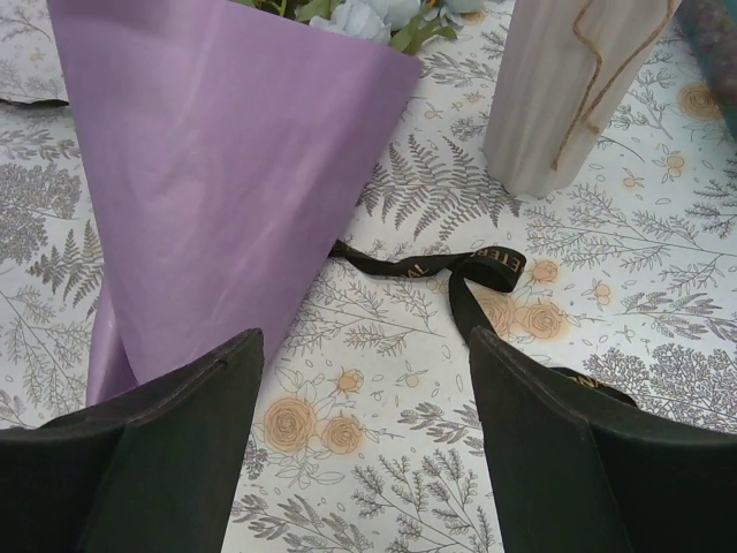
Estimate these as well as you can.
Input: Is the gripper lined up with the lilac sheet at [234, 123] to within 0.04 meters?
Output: no
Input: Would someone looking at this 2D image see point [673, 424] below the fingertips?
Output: yes
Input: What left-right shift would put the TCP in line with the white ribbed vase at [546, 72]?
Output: right 0.099 meters
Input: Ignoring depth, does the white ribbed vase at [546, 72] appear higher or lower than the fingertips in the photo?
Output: higher
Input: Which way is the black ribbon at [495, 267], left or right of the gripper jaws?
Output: right
